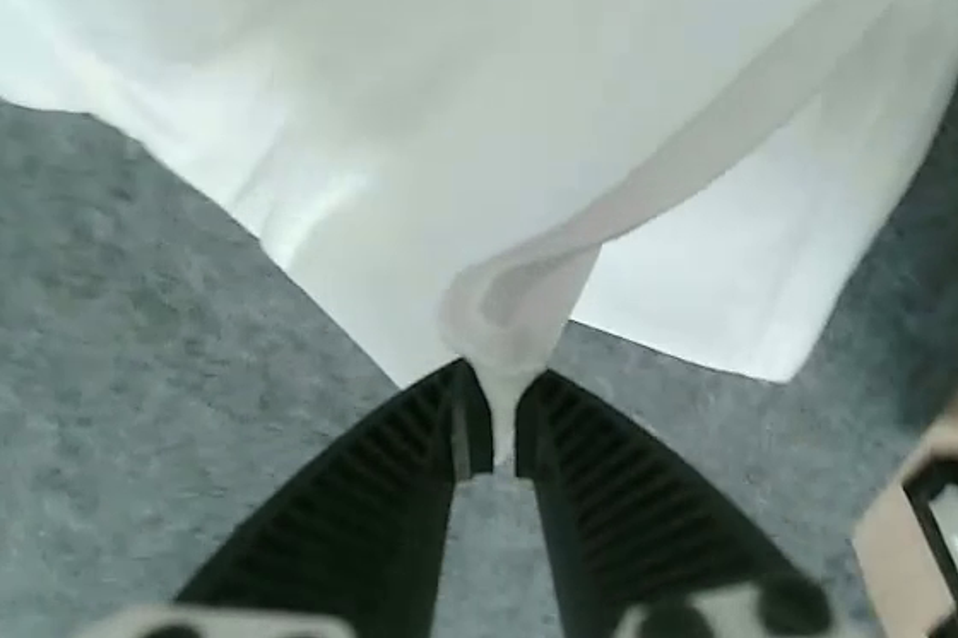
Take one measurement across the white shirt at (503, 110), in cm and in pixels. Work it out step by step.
Real span ≈ 22.1 cm
Endpoints: (52, 110), (945, 110)
Span in the image = 945 - 52 = 893 px
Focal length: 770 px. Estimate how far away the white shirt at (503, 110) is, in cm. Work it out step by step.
Distance from the camera = focal length · real span / span in the image = 770 · 22.1 / 893 = 19.1 cm
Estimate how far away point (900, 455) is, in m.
0.23
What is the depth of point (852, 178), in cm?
19.8
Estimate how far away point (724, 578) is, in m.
0.08
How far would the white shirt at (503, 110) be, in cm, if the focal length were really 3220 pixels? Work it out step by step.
Distance from the camera = focal length · real span / span in the image = 3220 · 22.1 / 893 = 79.7 cm
